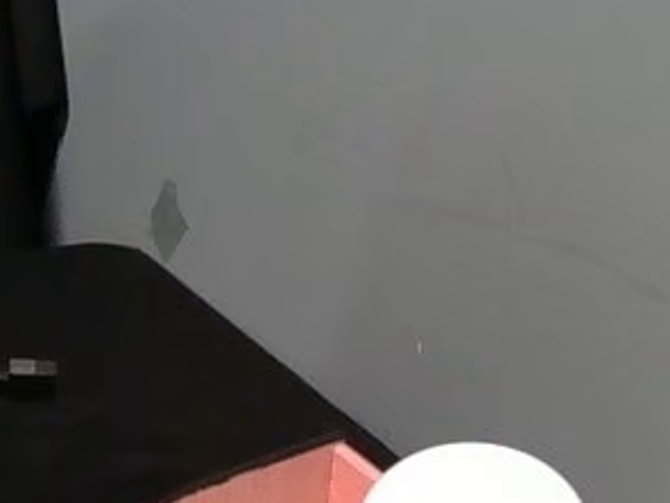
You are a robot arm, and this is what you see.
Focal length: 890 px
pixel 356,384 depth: 62 cm.
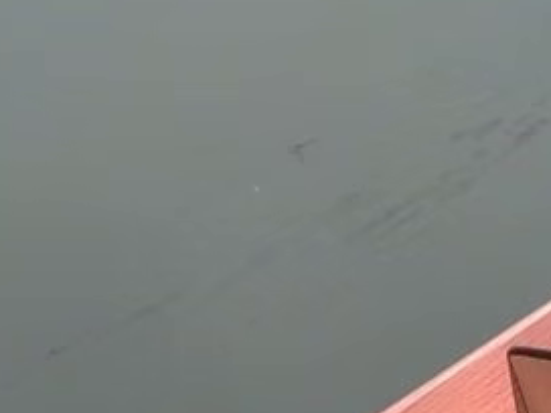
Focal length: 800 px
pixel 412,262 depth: 46 cm.
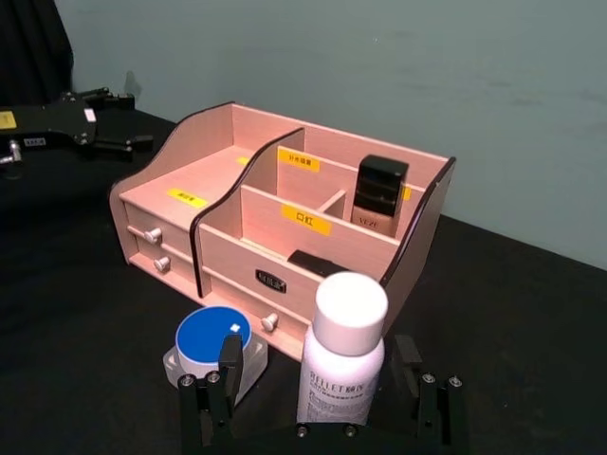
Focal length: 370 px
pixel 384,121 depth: 54 cm.
